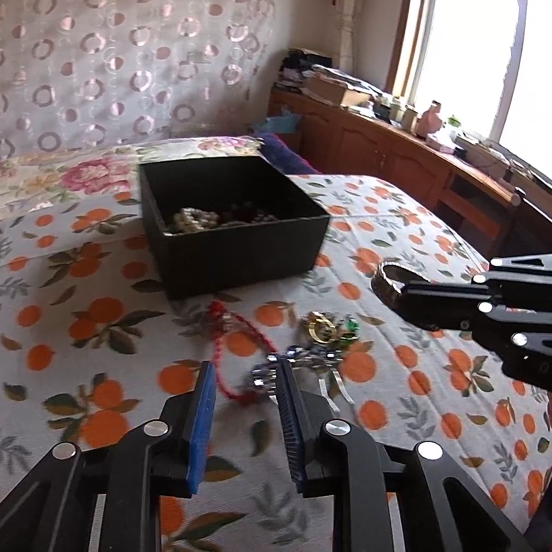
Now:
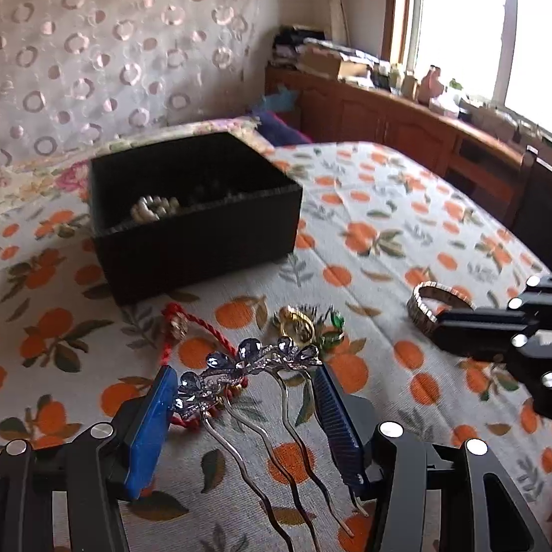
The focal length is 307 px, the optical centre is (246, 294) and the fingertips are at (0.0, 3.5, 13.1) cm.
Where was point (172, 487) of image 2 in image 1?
[227, 452]
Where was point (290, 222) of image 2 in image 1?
[316, 244]
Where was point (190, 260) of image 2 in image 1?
[238, 267]
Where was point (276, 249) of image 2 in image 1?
[302, 265]
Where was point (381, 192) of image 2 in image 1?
[383, 223]
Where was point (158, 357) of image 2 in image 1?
[208, 345]
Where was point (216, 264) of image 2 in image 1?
[255, 273]
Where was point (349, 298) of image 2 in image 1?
[359, 310]
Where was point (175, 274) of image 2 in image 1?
[220, 277]
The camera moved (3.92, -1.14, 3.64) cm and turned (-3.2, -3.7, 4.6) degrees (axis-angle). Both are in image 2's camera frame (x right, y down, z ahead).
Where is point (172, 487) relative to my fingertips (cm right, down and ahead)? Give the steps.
Match in image 1: (227, 452)
Lens distortion: too large to triangulate
Estimated depth ≈ 11.5 cm
Right of the camera ≈ -3.3 cm
Down from the camera ≈ 8.7 cm
From the fingertips = (right, down, depth) - fingertips = (-3.3, 8.7, 11.5) - (0.0, 3.5, 13.1) = (-3.3, 5.2, -1.6) cm
If I closed now, would that point be between the fingertips? no
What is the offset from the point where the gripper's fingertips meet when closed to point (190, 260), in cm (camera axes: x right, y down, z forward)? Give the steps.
Match in image 1: (238, 267)
Lens distortion: small
With the camera's turn undone = (238, 267) rotated by (3.2, 3.7, -4.6) degrees = (255, 250)
Parallax in x = 255 - 190 = 65 px
Pixels from centre = 255 - 246 = 9 px
Depth = (focal length × move right - pixels from centre × move ahead) / parallax = (307 × 3.92 - 9 × 3.64) / 65 = (1203.44 - 32.76) / 65 = 1170.68 / 65 = 18.0 cm
Right of the camera = (x - centre x) × depth / focal length = (190 - 246) × 18.0 / 307 = -3.3 cm
Down from the camera = (y - centre y) × depth / focal length = (260 - 294) × 18.0 / 307 = -2.0 cm
From the fingertips = (right, down, depth) - fingertips = (-3.3, -2.0, 18.0) - (0.0, 3.5, 13.1) = (-3.3, -5.5, 4.9) cm
If I closed now, would that point be between the fingertips? no
